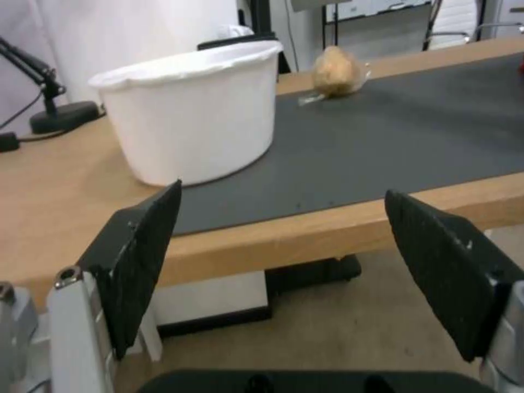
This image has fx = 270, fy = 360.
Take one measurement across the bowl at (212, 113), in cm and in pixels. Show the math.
Real span ≈ 18.1 cm
Opposite edges: (116, 135), (275, 99)
Apparent span = √((275 - 116)² + (135 - 99)²) = 163 px
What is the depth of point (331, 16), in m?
2.666
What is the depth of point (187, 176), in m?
0.280
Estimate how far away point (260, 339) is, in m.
1.091
